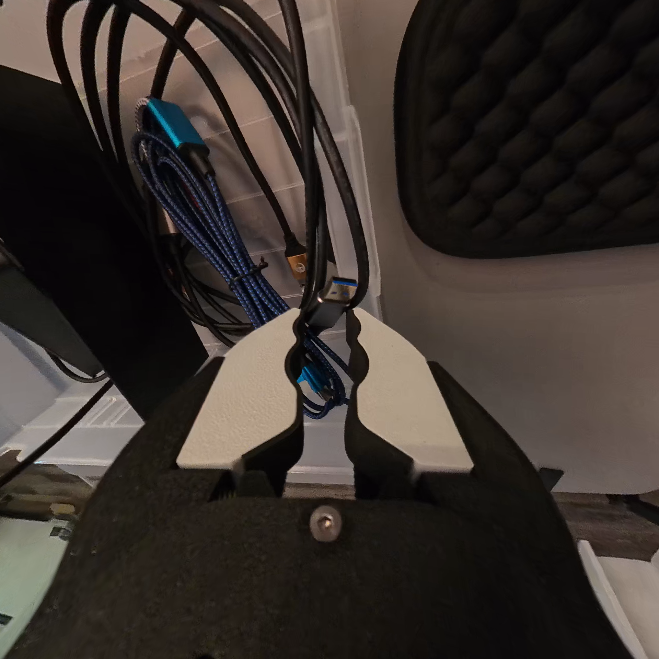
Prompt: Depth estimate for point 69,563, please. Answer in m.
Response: about 0.047 meters

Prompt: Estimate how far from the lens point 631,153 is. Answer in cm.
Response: about 11.9 centimeters

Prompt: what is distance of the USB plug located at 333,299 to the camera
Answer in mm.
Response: about 124 millimeters

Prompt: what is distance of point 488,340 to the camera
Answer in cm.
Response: about 19.7 centimeters

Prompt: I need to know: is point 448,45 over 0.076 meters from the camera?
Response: yes

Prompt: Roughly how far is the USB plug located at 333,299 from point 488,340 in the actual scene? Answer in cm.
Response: about 13.4 centimeters

